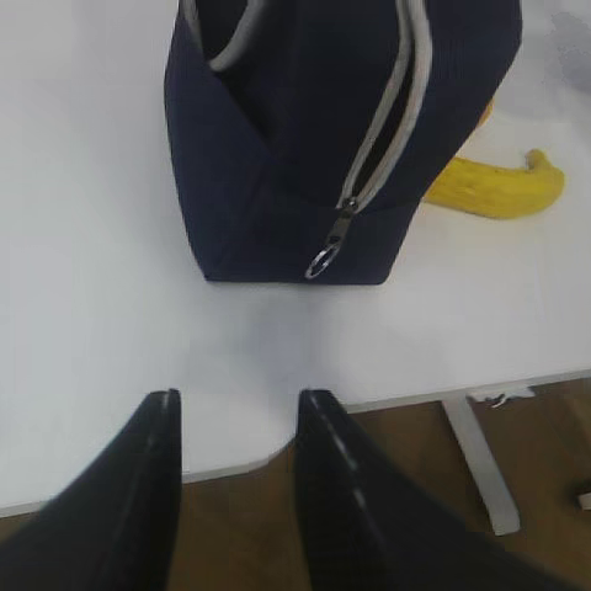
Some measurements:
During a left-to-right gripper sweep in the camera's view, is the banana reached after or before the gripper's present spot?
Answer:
after
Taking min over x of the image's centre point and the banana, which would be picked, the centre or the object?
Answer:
the centre
